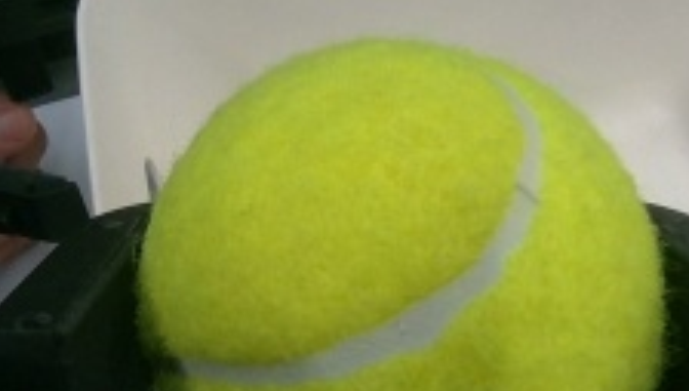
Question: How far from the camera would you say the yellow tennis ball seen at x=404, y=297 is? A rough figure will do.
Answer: 7 cm

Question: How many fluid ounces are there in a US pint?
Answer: 16 fluid ounces

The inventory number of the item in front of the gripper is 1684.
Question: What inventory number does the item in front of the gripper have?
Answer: Its inventory number is 1684.

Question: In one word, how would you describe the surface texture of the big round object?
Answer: Fuzzy

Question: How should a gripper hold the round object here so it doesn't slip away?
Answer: Grip both sides evenly, squeezing gently.

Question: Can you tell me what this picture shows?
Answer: A bright yellow-green tennis ball with a pale curved seam sits close to the camera between dark gripper parts, with a whitish surface behind it.

